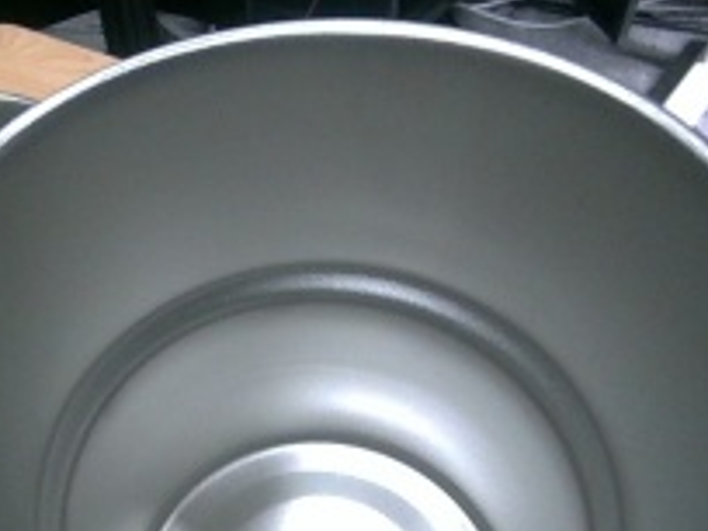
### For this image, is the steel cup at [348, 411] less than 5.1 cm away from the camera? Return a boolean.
false

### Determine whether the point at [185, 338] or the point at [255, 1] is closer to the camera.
point at [185, 338]

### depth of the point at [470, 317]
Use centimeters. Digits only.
10.5

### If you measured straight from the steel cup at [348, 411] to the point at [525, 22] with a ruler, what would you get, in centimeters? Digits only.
191.1

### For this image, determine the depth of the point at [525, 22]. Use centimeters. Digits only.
189.6

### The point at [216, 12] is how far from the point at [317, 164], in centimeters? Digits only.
156.3

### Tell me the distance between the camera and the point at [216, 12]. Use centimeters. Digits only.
155.2

